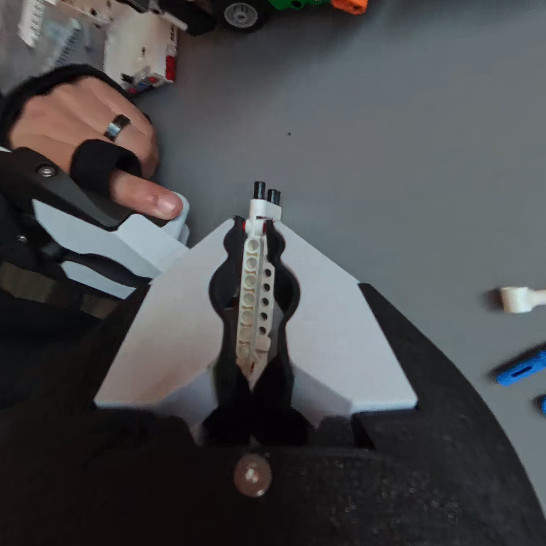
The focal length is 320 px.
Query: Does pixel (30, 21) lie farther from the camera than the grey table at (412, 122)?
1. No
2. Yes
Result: 2. Yes
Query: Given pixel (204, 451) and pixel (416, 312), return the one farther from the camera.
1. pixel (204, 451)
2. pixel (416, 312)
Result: 2. pixel (416, 312)
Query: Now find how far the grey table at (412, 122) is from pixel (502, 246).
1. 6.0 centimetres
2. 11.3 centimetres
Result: 1. 6.0 centimetres
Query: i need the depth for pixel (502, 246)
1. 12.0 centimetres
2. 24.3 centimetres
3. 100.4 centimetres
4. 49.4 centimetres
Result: 1. 12.0 centimetres
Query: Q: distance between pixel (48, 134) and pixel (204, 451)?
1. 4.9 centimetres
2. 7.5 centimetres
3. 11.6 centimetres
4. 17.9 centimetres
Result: 4. 17.9 centimetres
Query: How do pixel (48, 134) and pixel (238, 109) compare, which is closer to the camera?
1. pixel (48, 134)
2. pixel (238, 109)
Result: 1. pixel (48, 134)
